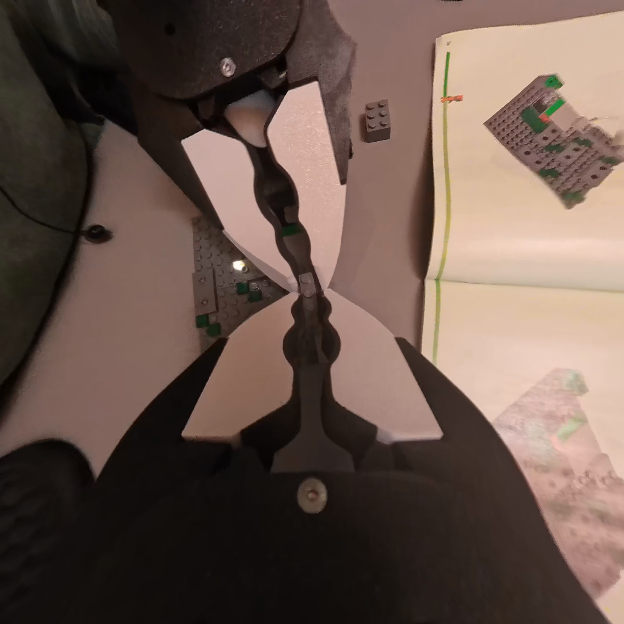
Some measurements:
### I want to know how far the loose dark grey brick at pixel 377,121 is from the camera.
181 mm

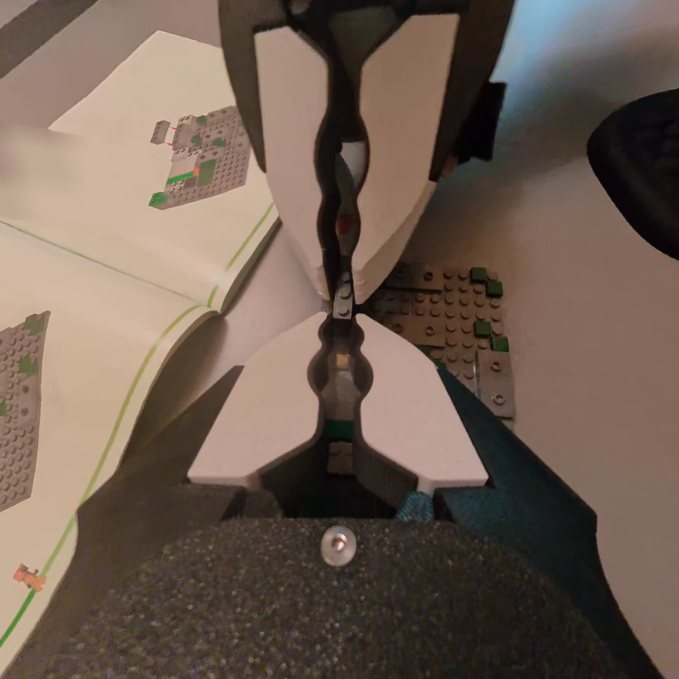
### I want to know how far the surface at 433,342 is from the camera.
153 mm

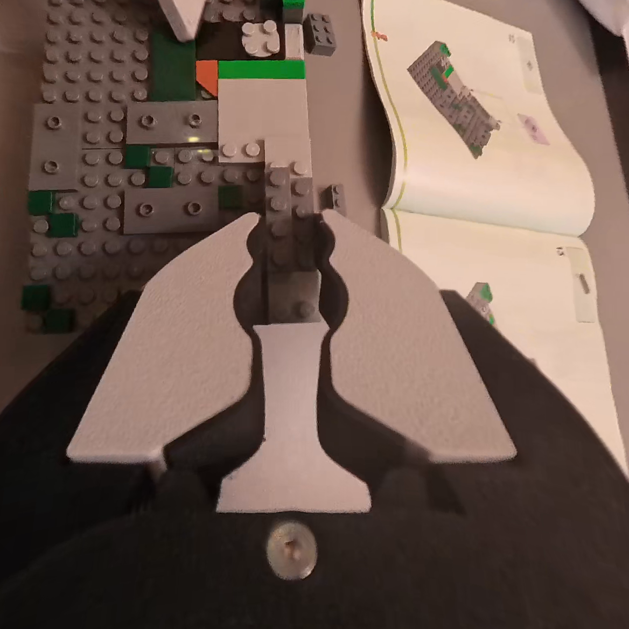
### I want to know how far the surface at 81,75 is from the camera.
141 mm

